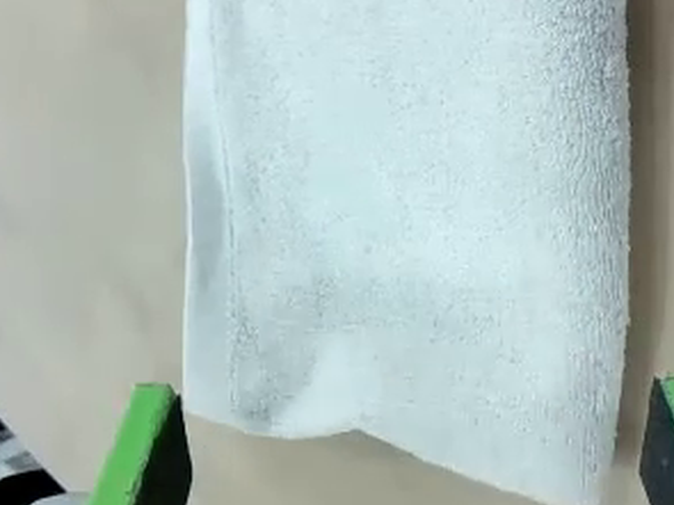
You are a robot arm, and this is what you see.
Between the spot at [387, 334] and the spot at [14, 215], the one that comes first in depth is the spot at [387, 334].
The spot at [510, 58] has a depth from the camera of 0.223 meters.
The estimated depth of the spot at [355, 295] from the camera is 0.310 meters.
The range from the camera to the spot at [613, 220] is 0.221 meters.
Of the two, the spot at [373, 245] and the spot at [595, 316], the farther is the spot at [373, 245].
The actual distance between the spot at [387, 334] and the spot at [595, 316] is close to 0.091 meters.
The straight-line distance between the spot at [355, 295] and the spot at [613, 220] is 0.116 meters.
